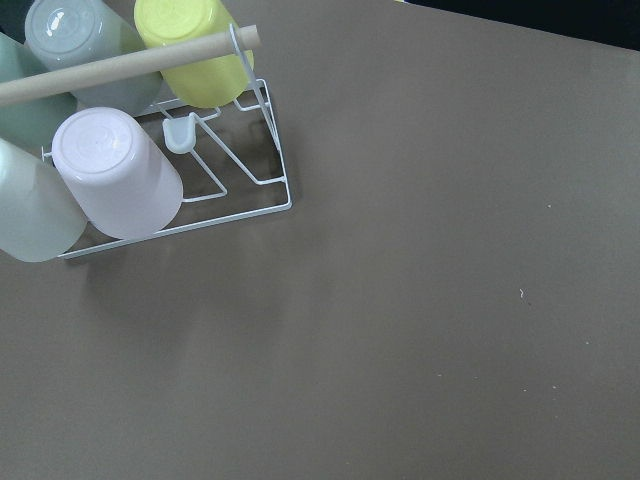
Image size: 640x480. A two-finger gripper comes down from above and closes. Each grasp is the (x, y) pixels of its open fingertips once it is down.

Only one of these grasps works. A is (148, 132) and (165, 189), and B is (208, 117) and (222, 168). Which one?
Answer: B

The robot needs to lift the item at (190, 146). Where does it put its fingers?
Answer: [[178, 106], [228, 181]]

